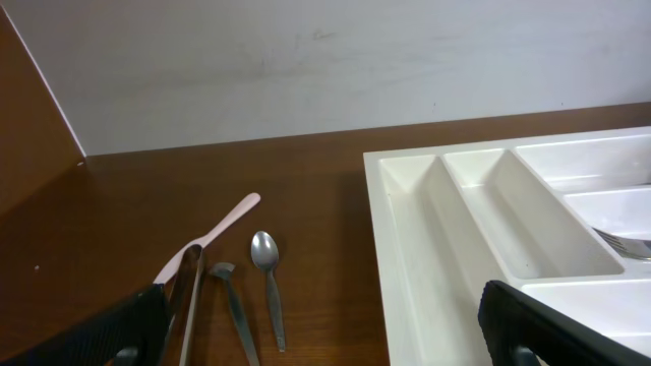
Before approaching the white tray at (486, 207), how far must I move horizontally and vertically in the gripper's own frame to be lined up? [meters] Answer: right: 0.185 metres and down: 0.121 metres
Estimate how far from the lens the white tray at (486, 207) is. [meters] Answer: about 0.382 metres
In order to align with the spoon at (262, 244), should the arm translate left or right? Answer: left
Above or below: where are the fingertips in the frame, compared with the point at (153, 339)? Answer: above
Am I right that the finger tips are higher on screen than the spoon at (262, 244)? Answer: no
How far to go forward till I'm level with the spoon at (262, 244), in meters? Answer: about 0.200 metres
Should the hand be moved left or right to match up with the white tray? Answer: right
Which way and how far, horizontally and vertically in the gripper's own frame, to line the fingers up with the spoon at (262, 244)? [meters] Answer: left: 0.064 metres and down: 0.128 metres
